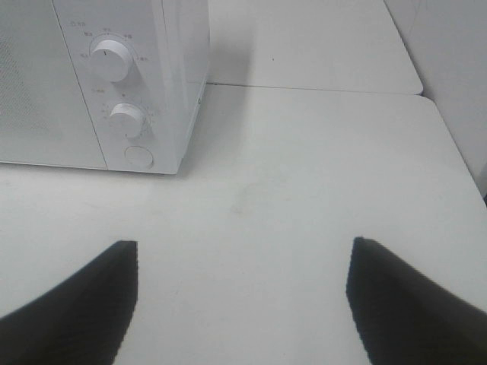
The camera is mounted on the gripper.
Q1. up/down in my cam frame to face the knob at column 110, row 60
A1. Up.

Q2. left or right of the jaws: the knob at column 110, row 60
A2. Left.

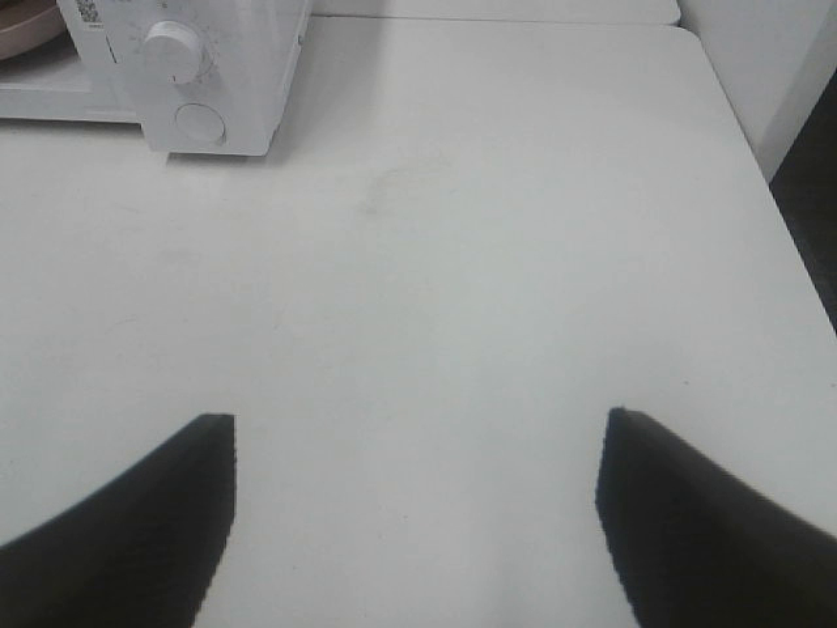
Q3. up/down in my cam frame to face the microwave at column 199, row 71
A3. Up.

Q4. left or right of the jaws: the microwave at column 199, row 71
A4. Left.

